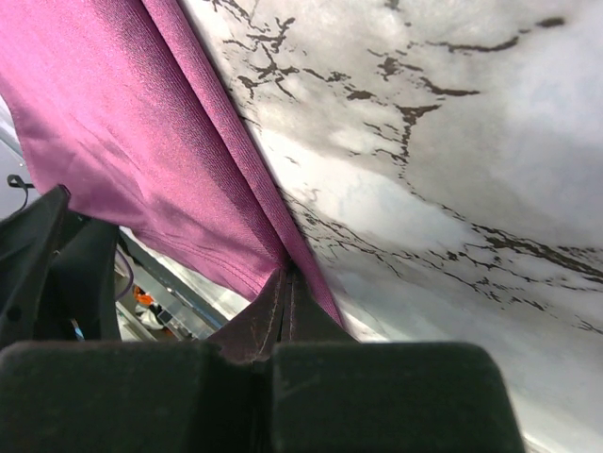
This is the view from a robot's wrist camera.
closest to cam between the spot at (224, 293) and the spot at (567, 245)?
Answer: The closer one is the spot at (567, 245).
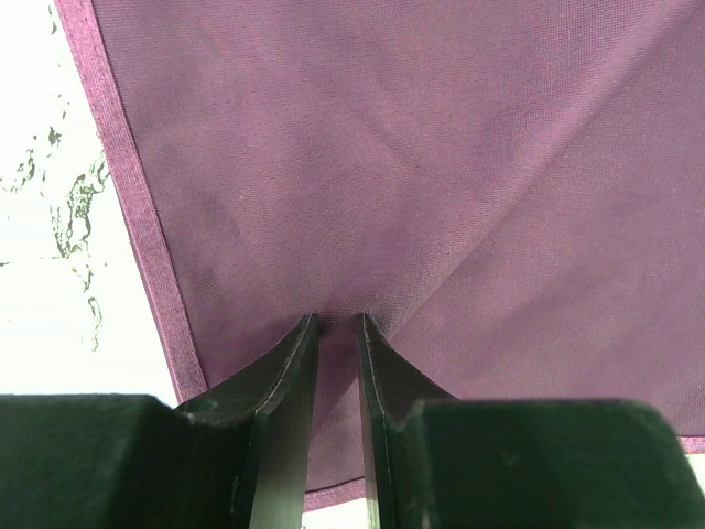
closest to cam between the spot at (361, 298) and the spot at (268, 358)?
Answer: The closer one is the spot at (268, 358).
